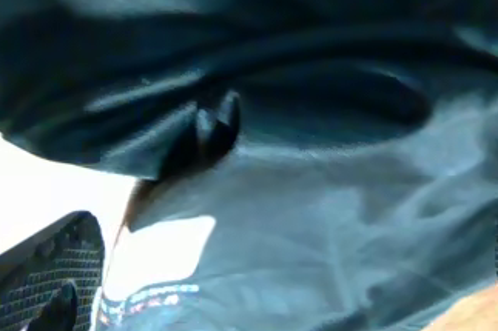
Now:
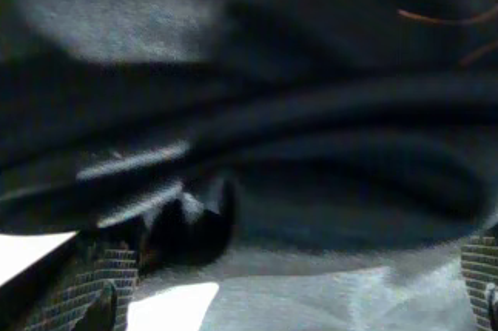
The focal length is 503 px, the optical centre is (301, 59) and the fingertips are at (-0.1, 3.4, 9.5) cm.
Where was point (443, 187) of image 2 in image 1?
[399, 105]
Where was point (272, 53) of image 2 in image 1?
[263, 6]
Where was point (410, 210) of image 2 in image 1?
[374, 121]
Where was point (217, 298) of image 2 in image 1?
[213, 235]
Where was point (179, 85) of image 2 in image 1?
[191, 30]
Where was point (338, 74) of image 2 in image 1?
[316, 21]
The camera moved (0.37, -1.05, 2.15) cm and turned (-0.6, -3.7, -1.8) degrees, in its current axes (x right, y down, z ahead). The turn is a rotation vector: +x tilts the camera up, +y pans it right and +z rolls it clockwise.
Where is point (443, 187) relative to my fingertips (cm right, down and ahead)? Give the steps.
In image 1: (399, 105)
Lens distortion: small
Corrected for the turn = (399, 105) rotated by (0.6, 3.7, 1.8) degrees = (432, 104)
Disparity in y = 104 − 187 = -83 px
Pixels from centre = 104 − 59 = 45 px
Depth = (focal length × move down − pixels from centre × move ahead) / disparity = (503 × (-1.05) − 45 × 2.15) / (-83) = (-528.15 − 96.75) / (-83) = -624.9 / (-83) = 7.5 cm
Right of the camera = (x − centre x) × depth / focal length = (443 − 301) × 7.5 / 503 = 2.1 cm
Down from the camera = (y − centre y) × depth / focal length = (187 − 59) × 7.5 / 503 = 1.9 cm
Offset = (right, down, depth) − fingertips = (2.1, 1.9, 7.5) − (-0.1, 3.4, 9.5) = (2.2, -1.5, -2.0) cm
If I closed now, would that point be between the fingertips? no
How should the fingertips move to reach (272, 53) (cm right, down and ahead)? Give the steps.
In image 1: (263, 6)
Lens distortion: small
Corrected for the turn = (263, 6) rotated by (0.6, 3.7, 1.8) degrees = (297, 0)
Disparity in y = 0 − 53 = -53 px
Pixels from centre = 0 − 59 = -59 px
Depth = (focal length × move down − pixels from centre × move ahead) / disparity = (503 × (-1.05) − (-59) × 2.15) / (-53) = (-528.15 − (-126.85)) / (-53) = -401.3 / (-53) = 7.6 cm
Right of the camera = (x − centre x) × depth / focal length = (272 − 301) × 7.6 / 503 = -0.4 cm
Down from the camera = (y − centre y) × depth / focal length = (53 − 59) × 7.6 / 503 = -0.1 cm
Offset = (right, down, depth) − fingertips = (-0.4, -0.1, 7.6) − (-0.1, 3.4, 9.5) = (-0.3, -3.5, -1.9) cm
If I closed now, would that point be between the fingertips? no
